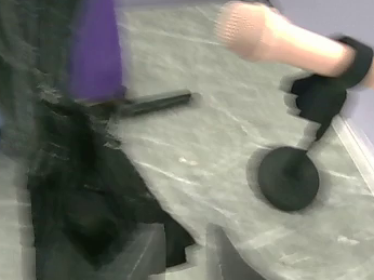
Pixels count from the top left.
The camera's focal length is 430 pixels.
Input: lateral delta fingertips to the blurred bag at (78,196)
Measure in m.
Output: 0.044 meters to the left.
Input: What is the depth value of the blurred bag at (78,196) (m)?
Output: About 0.173 meters.
